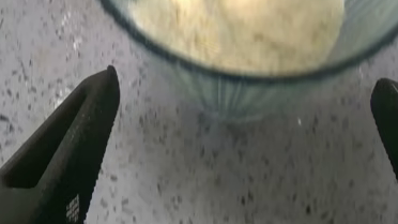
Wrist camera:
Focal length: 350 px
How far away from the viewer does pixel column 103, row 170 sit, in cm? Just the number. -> 17
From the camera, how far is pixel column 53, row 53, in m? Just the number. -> 0.19
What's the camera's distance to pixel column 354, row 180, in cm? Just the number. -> 17
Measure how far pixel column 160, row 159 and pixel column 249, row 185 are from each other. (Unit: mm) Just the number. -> 46
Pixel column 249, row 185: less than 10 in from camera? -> yes
